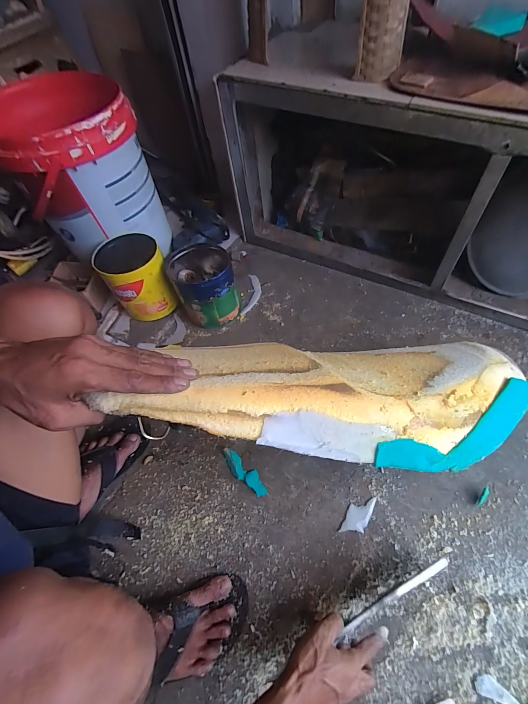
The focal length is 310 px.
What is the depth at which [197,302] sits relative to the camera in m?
0.77

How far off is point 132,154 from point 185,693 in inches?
39.88

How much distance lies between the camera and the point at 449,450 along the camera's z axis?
370 mm

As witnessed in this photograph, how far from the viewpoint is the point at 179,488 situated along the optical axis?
2.017 feet

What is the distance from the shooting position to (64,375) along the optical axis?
0.28 metres

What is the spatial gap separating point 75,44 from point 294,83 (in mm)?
813

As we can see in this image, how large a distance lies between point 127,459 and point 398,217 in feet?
2.93

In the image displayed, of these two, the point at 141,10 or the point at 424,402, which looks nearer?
the point at 424,402

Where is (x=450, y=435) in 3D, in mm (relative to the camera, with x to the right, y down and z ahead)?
(245, 111, 374)

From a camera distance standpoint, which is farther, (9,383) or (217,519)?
(217,519)

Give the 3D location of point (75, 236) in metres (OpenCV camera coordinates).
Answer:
(-0.441, -0.264, 0.815)

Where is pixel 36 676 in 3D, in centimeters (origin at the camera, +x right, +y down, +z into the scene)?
(-11.6, 16.8, 15.4)

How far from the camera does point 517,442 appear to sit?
0.59 meters

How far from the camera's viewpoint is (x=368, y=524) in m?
0.54

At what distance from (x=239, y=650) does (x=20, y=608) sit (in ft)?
1.48

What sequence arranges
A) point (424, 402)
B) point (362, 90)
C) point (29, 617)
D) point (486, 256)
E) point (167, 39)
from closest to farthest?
point (29, 617)
point (424, 402)
point (362, 90)
point (486, 256)
point (167, 39)

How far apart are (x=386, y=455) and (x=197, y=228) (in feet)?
2.72

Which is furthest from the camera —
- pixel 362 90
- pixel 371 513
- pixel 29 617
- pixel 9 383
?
pixel 362 90

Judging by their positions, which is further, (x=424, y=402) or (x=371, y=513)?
(x=371, y=513)

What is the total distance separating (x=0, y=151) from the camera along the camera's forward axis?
657 mm

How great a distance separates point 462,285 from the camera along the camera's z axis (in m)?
0.78

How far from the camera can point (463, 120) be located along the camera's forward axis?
21.48 inches

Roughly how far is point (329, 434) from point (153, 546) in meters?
0.45
